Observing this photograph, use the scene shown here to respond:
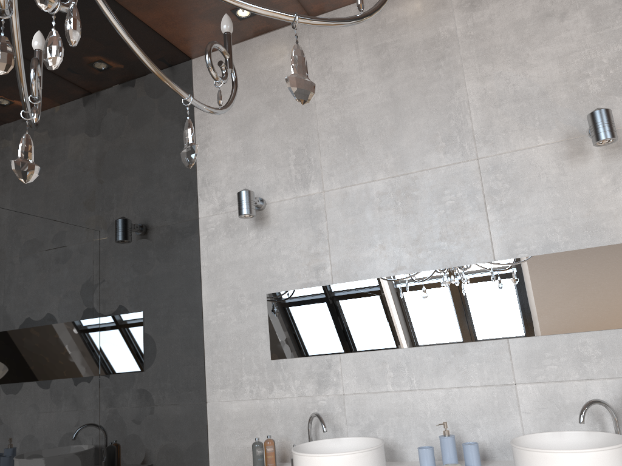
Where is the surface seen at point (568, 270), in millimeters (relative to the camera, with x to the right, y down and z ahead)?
(1208, 175, 2523)

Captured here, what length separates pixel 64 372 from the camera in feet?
7.56

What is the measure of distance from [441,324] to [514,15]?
1.67 m

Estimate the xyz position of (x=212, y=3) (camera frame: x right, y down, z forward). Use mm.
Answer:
(-576, -1338, 3144)

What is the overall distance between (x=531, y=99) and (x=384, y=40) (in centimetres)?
91

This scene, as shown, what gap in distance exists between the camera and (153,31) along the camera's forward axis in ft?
10.9

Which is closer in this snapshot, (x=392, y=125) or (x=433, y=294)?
(x=433, y=294)

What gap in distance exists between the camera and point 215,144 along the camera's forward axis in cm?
348

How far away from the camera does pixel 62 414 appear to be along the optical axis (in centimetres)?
226

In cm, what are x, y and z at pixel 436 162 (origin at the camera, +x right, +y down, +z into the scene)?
(67, -37, 287)

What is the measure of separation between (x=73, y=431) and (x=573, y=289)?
7.59 feet

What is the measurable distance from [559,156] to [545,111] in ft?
0.80

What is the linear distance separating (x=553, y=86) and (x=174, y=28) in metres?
2.22

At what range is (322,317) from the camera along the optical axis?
9.77 feet

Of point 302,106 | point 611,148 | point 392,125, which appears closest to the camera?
point 611,148

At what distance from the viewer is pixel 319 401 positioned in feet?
9.54

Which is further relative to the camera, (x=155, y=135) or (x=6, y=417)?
(x=155, y=135)

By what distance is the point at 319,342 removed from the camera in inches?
116

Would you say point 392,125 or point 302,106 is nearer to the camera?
point 392,125

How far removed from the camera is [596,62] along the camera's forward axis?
2.64 meters

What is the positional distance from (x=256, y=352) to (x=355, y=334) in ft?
2.02

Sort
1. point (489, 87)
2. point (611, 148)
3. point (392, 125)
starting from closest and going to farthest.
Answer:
point (611, 148) → point (489, 87) → point (392, 125)

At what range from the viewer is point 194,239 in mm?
3356
